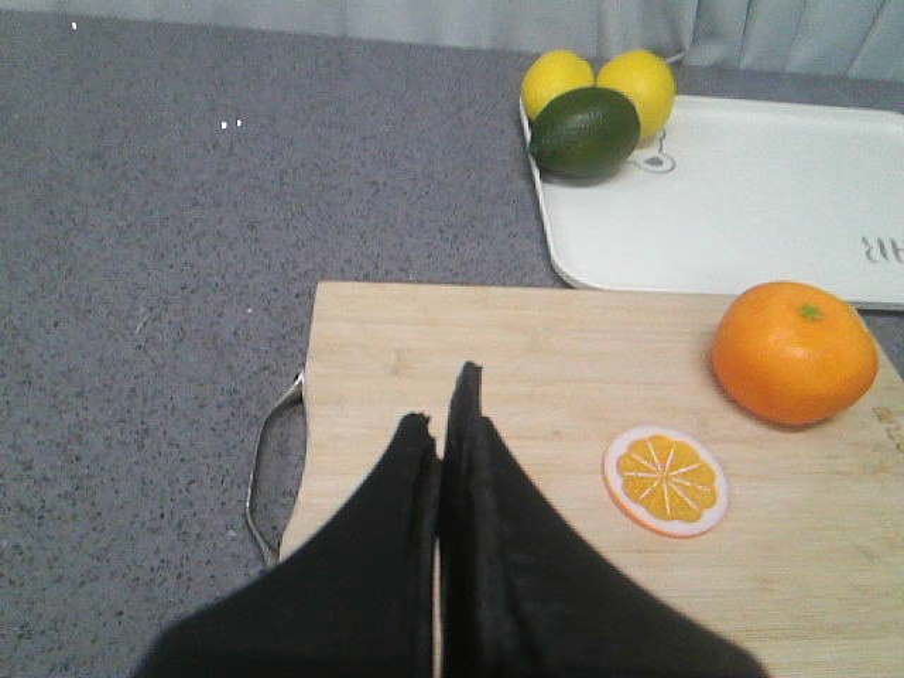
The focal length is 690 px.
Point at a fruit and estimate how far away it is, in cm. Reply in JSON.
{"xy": [795, 353], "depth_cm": 33.2}
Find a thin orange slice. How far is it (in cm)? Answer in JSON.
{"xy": [667, 480], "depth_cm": 32.5}
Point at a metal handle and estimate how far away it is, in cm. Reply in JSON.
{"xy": [293, 396], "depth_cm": 35.4}
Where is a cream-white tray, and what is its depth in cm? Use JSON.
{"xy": [752, 191], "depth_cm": 54.1}
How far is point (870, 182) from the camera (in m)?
0.565
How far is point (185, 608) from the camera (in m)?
0.281
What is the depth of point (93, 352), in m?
0.367
